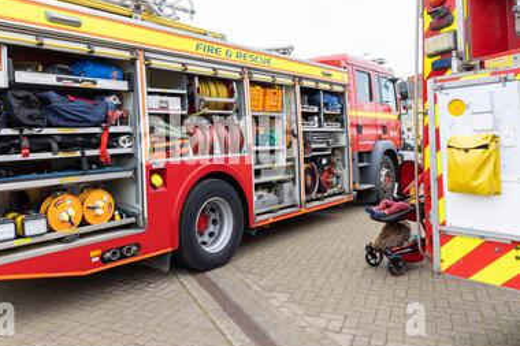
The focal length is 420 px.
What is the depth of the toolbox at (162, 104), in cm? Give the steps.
Endpoints: (146, 102), (181, 103)
Physical size ≈ 36.1 cm
Size in the image = sqrt((181 - 146)^2 + (103 - 102)^2) = 35 px
Depth = focal length * physical size / size in the image = 420 * 36.1 / 35 = 433.2 cm
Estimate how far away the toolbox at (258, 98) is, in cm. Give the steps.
Endpoints: (257, 85), (257, 112)
Physical size ≈ 34.9 cm
Size in the image = 112 - 85 = 27 px
Depth = focal length * physical size / size in the image = 420 * 34.9 / 27 = 542.9 cm
